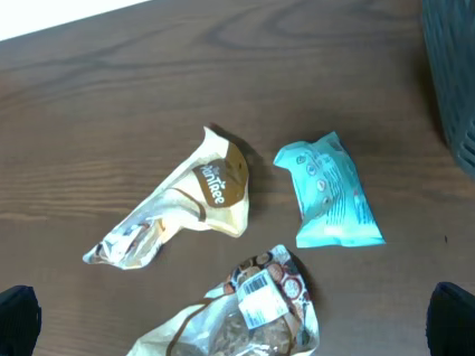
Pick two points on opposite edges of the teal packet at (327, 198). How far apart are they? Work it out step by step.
Real size ≈ 10.3 cm
Opposite edges: (312, 143), (341, 246)
Apparent size = sqrt((341 - 312)^2 + (246 - 143)^2) = 107 px
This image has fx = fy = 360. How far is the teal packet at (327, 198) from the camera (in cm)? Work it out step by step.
Distance from the camera = focal length * real size / apparent size = 360 * 10.3 / 107 = 34.7 cm
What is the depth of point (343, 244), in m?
0.34
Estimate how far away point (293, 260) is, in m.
0.37
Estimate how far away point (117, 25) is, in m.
0.58
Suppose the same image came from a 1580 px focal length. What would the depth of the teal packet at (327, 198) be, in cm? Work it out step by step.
Distance from the camera = focal length * real size / apparent size = 1580 * 10.3 / 107 = 152.1 cm
